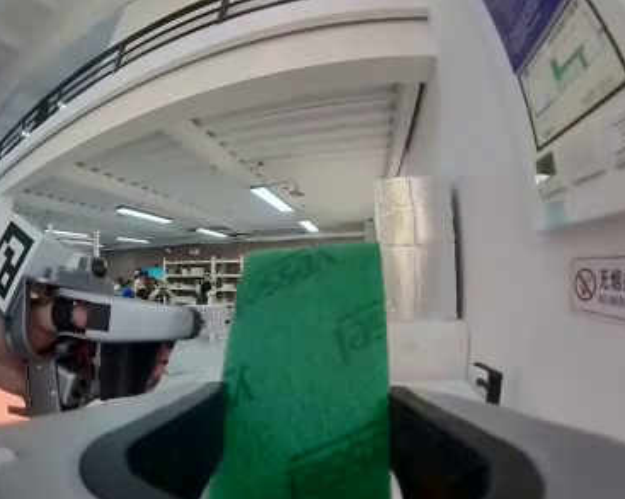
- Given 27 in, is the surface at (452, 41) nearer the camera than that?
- No.
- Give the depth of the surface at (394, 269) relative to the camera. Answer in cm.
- The camera is 117.2 cm from the surface at (394, 269).
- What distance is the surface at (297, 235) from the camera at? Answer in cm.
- Close to 598.2 cm.
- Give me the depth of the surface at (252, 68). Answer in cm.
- The camera is 138.7 cm from the surface at (252, 68).
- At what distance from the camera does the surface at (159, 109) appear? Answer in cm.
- That's 157.9 cm.
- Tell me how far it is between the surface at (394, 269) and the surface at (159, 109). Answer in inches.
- Around 75.3 in, point to point.
